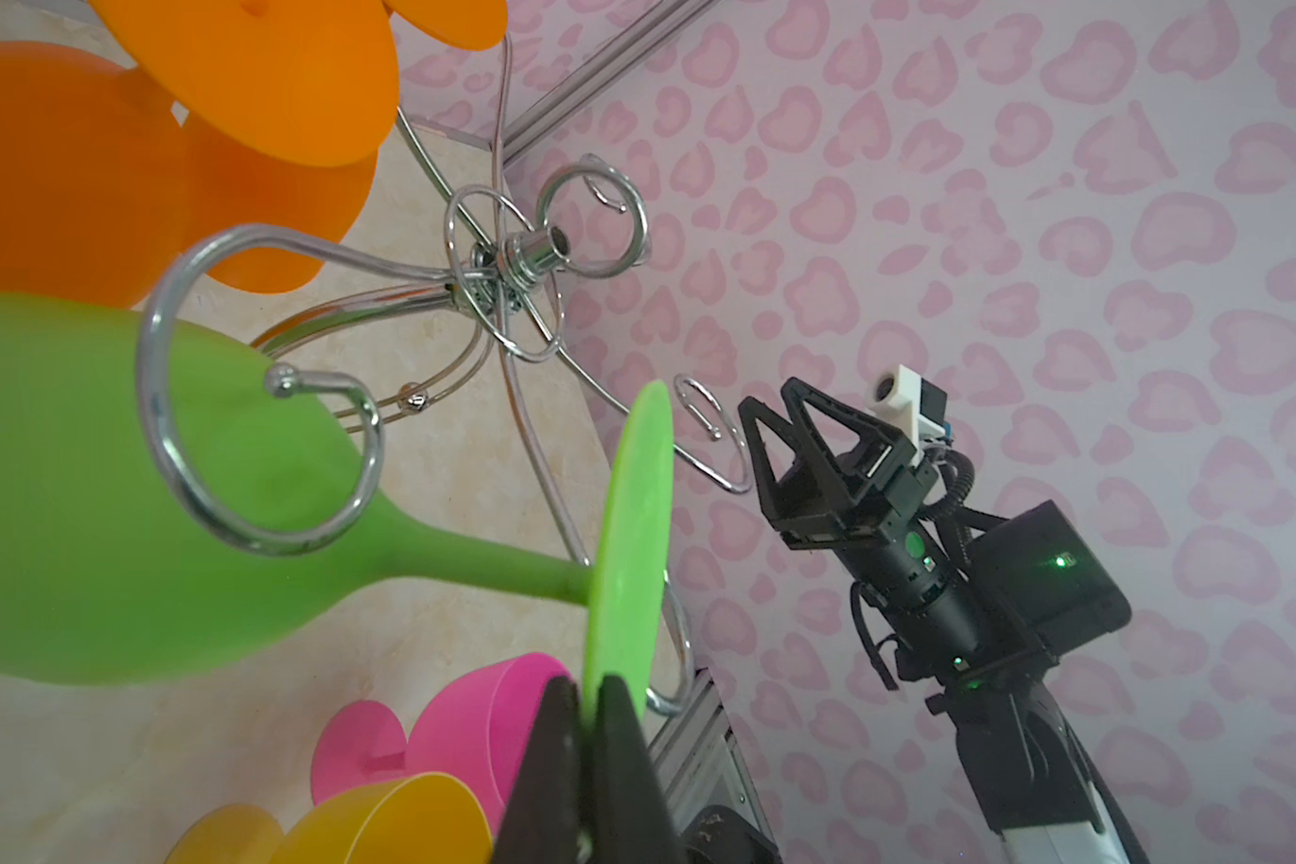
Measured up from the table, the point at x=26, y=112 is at 257 mm.
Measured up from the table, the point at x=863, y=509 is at 334 mm.
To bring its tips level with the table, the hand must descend 362 mm.
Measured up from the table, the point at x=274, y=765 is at 0 mm.
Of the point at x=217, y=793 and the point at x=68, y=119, the point at x=68, y=119 is higher.
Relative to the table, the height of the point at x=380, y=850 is 101 mm.
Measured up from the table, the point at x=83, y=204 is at 253 mm.
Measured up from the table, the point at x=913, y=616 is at 331 mm.
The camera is 429 mm above the table.
